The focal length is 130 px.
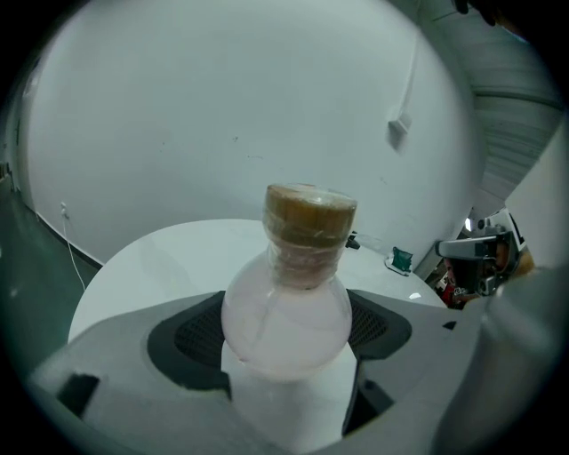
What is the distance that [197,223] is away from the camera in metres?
0.307

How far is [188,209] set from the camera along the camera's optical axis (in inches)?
16.53

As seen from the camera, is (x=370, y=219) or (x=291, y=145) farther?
(x=370, y=219)

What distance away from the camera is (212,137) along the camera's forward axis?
337 mm

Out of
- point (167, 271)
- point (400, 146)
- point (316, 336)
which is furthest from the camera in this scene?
point (400, 146)

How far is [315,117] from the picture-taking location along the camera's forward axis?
35.5cm

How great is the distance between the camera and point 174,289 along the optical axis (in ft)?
0.495

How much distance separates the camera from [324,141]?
0.395 m

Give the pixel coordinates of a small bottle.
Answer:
[290, 307]

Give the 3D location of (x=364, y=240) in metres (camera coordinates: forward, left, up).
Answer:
(0.604, -0.389, -0.069)

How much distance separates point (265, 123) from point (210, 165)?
0.707 feet

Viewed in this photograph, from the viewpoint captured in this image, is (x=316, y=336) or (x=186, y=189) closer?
(x=316, y=336)

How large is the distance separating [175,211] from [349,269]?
0.632 meters

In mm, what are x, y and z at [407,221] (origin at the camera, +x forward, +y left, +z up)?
(602, -691, 27)

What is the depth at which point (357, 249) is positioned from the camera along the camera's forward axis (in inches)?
21.25

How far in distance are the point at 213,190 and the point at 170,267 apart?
1.007ft

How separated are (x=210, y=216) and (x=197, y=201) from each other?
0.069 m

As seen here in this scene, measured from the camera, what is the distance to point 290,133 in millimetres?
371
